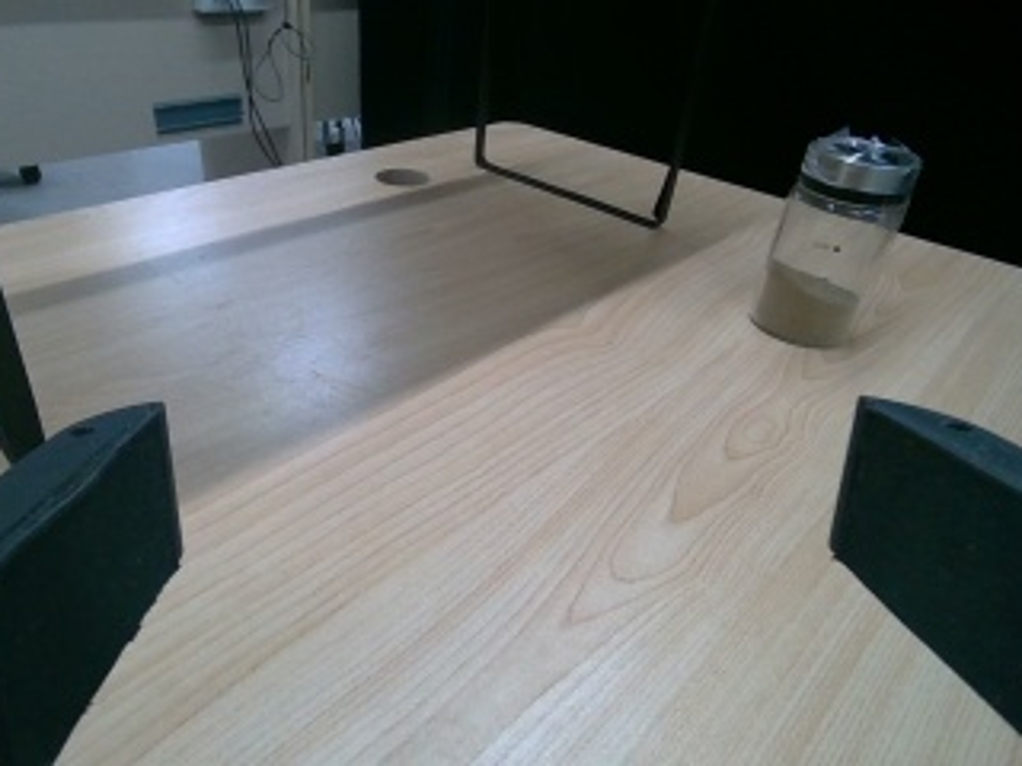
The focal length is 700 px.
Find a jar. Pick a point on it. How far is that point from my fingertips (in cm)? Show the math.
Where the fingertips would meet: pixel (490, 431), depth ≈ 11.4 cm
Jar: pixel (838, 240), depth ≈ 41.1 cm
Ahead = object depth - fingertip depth = 41.1 - 11.4 = 29.7 cm
Right of the fingertips ≈ 23.3 cm
Down from the fingertips ≈ -9.3 cm
Straight-line distance = √(ahead² + right² + down²) = √(29.7² + 23.3² + (-9.3)²) = 38.9 cm
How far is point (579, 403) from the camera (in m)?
0.389
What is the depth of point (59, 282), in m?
0.466
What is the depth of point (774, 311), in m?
0.457
